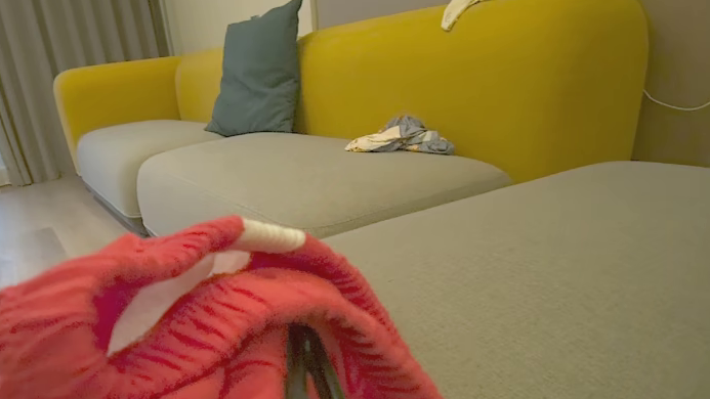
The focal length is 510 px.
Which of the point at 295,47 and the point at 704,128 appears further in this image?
the point at 295,47

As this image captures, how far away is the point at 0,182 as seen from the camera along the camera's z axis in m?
3.099

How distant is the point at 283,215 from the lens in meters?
0.894

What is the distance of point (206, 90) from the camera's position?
7.888 feet

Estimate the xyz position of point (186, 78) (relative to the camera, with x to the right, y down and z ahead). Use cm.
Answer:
(-86.2, -62.4, 261.6)

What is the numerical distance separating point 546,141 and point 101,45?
10.294 ft

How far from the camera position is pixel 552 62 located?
1.101 metres

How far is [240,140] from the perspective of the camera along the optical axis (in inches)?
63.62

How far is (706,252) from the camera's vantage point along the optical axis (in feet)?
1.859

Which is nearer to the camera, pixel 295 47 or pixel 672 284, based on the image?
pixel 672 284

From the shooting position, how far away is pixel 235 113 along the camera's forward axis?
186.0cm

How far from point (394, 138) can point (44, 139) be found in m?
2.895

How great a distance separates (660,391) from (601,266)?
0.628 feet

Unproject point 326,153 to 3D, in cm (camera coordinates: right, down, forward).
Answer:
(-7.1, -10.8, 126.5)

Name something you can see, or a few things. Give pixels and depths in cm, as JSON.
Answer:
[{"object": "blue-grey pillow", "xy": [258, 68], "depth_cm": 180.4}]

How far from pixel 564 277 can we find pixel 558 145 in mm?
677

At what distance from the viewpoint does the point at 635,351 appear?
39.9 centimetres

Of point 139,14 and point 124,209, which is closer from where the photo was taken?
point 124,209
